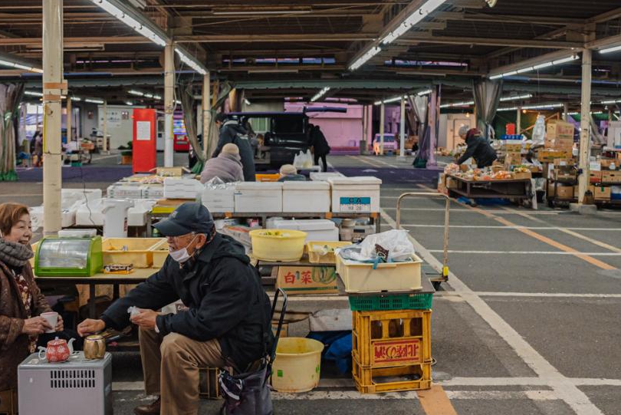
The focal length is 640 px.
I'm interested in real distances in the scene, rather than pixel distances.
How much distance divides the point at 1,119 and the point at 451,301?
2173 cm

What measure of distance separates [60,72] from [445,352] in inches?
215

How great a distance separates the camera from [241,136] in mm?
10947

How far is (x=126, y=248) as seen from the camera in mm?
5309

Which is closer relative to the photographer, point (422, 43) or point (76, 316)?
point (76, 316)

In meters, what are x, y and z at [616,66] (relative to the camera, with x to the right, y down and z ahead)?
(12.14, -5.63, 24.98)

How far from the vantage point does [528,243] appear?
11.1m

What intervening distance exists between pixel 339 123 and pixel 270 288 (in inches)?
1891

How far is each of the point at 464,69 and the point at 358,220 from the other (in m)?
19.0

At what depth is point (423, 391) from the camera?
4842 mm

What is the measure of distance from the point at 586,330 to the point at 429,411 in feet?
8.54

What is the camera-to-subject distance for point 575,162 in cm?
1840

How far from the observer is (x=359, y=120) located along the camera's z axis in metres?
52.6

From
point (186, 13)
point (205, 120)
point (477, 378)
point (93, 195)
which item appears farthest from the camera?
point (205, 120)

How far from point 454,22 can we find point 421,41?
1.18 meters

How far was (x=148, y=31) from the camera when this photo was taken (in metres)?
12.8

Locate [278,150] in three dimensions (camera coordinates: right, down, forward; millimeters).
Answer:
(-810, -1470, 16140)

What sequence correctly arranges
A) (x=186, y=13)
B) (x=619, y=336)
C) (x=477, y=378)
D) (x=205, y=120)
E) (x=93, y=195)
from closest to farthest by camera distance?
(x=477, y=378), (x=619, y=336), (x=93, y=195), (x=186, y=13), (x=205, y=120)

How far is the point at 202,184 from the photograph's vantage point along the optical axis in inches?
296

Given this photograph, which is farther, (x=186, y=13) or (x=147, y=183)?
(x=186, y=13)

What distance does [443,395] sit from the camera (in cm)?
477

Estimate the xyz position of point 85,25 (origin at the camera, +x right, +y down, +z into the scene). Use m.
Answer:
(-6.04, -4.90, 16.80)

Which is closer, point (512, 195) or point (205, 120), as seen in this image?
point (512, 195)
